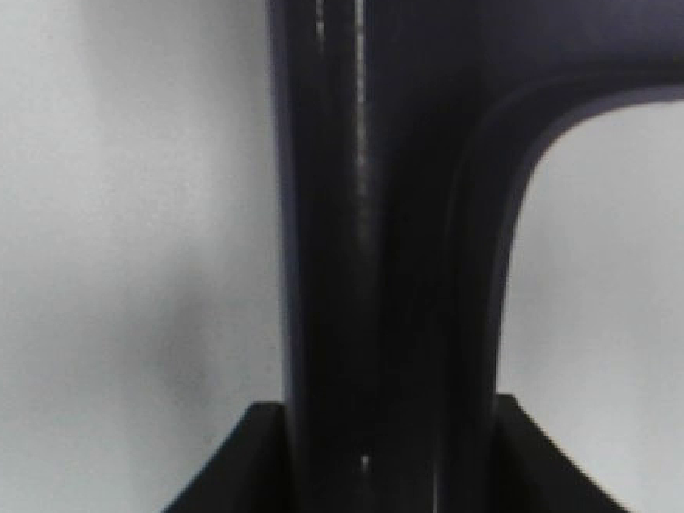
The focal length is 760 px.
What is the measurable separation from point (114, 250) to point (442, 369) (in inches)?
2.62

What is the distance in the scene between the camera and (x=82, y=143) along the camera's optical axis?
0.471 ft

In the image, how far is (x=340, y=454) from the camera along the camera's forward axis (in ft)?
0.42

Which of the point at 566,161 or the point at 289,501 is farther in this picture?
the point at 566,161

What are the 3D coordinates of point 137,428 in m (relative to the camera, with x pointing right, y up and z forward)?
(-0.042, -0.035, 0.158)

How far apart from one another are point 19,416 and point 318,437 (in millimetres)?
66

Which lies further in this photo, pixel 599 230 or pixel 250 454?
pixel 599 230

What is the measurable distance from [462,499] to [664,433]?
0.217 ft

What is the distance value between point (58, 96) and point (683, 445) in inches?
6.01

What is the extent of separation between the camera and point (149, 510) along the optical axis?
163mm

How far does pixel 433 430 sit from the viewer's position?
132 mm

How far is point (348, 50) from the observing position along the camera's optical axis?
0.12 m

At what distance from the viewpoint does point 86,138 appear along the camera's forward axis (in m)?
0.14

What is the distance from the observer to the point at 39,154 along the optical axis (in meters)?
0.14

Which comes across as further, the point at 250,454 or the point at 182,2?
the point at 182,2

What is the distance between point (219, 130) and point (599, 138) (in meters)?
0.08

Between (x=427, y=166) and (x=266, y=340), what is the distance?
52 millimetres

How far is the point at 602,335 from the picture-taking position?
0.17 metres

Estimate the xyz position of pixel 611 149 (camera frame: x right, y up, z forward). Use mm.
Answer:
(56, 22, 156)

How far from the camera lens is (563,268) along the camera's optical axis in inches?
6.38

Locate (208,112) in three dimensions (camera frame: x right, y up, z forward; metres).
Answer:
(-0.025, 0.027, 0.144)
